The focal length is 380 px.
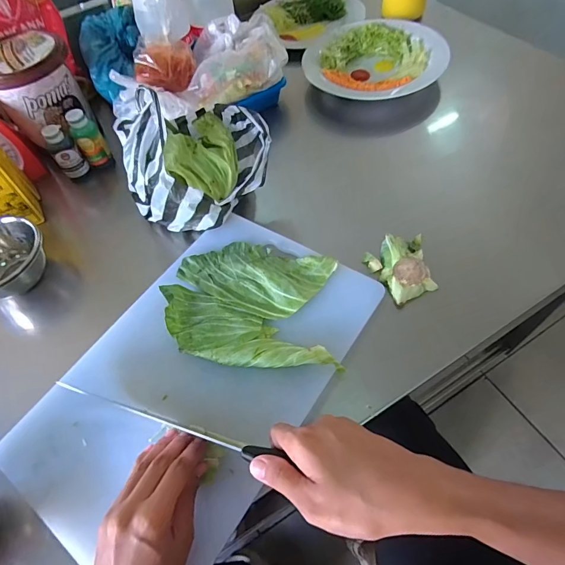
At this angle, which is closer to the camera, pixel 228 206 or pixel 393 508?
pixel 393 508

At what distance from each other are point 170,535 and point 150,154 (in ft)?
1.194

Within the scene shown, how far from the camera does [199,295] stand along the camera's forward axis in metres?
0.421

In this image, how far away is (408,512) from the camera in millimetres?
217

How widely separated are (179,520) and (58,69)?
579 millimetres

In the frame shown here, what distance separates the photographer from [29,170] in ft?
1.861

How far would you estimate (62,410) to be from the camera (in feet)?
1.211

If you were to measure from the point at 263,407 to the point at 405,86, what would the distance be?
51.3 cm

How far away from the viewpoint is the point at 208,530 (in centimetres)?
30.0

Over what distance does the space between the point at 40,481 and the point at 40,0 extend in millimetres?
693

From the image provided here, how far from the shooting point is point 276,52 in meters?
0.569

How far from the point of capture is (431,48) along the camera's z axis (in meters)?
0.606

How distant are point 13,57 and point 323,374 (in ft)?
1.880

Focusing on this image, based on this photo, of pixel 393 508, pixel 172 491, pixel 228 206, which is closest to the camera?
pixel 393 508

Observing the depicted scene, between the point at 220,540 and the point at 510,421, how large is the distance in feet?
3.531

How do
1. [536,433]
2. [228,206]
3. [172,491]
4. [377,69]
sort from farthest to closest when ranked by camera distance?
[536,433], [377,69], [228,206], [172,491]

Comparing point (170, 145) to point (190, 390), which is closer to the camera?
point (190, 390)

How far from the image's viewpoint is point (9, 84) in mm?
502

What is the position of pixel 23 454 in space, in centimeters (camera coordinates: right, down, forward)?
(-23.7, 15.7, 34.7)

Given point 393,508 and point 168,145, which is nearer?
point 393,508

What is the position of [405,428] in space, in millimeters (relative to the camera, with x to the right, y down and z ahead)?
(208, 246, 643)

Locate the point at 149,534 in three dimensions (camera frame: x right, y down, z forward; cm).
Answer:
(-8.7, 16.5, 25.0)

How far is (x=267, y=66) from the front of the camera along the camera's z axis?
0.556 m
